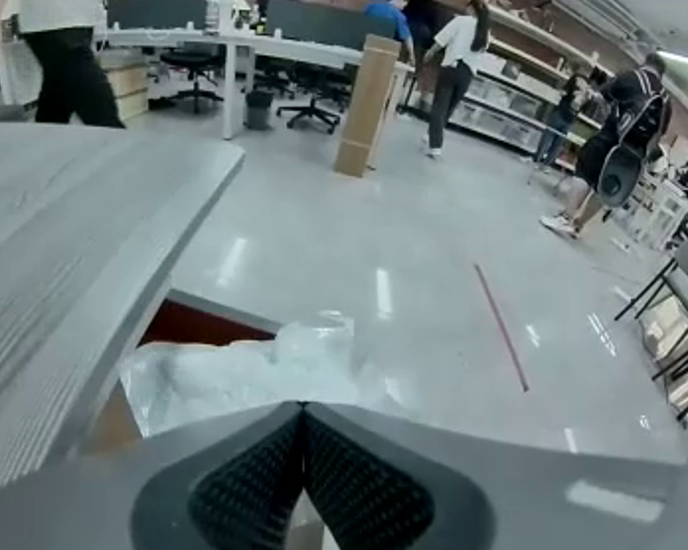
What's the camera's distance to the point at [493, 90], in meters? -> About 3.788 meters from the camera.
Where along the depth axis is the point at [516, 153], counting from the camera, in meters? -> Close to 4.316 meters.
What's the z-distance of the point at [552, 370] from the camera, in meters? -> That's 1.136 meters.
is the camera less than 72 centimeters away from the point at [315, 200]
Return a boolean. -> false
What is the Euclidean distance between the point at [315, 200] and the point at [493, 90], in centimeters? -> Somewhere around 395.5 centimeters.
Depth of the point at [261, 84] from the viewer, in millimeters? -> 3412 millimeters.
